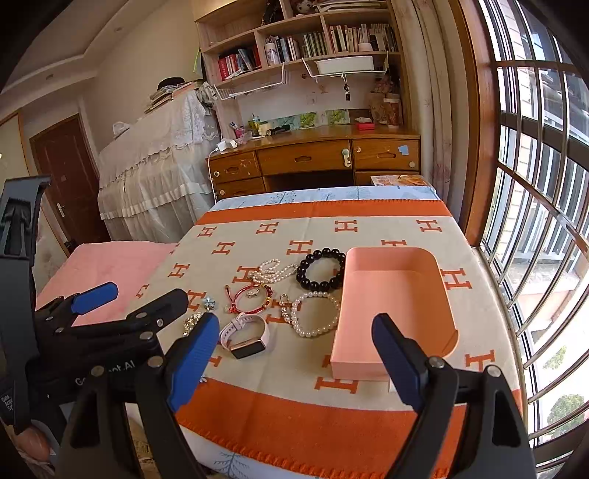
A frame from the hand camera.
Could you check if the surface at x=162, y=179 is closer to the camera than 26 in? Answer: Nope
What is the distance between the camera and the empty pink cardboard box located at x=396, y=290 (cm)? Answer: I'd say 29.2 cm.
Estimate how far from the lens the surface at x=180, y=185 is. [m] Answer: Close to 1.227 m.
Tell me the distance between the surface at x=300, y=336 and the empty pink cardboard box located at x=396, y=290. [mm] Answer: I get 147 mm.
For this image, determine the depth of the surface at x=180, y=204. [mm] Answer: 1325 mm, roughly.
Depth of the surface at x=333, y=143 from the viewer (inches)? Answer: That's 38.3 in.
